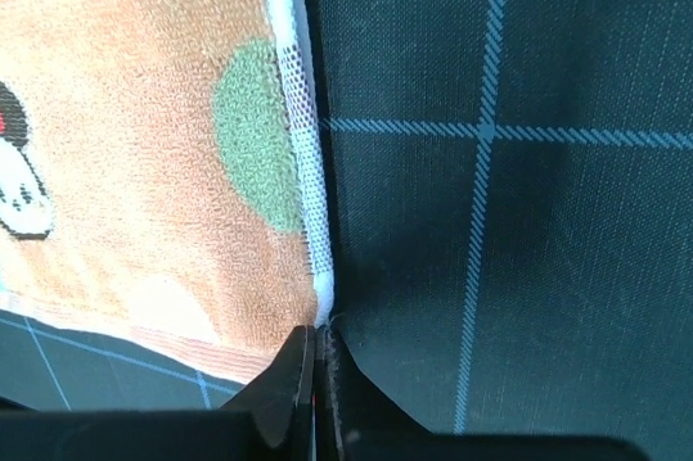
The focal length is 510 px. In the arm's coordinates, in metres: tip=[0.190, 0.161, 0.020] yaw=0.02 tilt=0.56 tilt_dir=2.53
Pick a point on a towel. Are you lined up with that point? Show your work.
Towel: at (118, 165)
Where the gripper would land: (328, 322)
Offset right in the image ≈ -0.072 m
Offset up in the image ≈ 0.039 m
Image right, in the arm's axes = (cos(yaw), sin(yaw)) = (cos(0.02), sin(0.02)) = (1.000, 0.020)
Image up, in the arm's axes = (-sin(yaw), cos(yaw)) = (-0.020, 1.000)
Move = offset right × image right + offset up × image up = -0.072 × (1.000, 0.020) + 0.039 × (-0.020, 1.000) = (-0.073, 0.038) m
New position = tip + move = (0.190, 0.161) + (-0.073, 0.038) = (0.117, 0.199) m
Length of the move = √((-0.073)² + 0.038²) = 0.082 m
Lined up (within 0.02 m)? 0.082 ≥ 0.02, so no
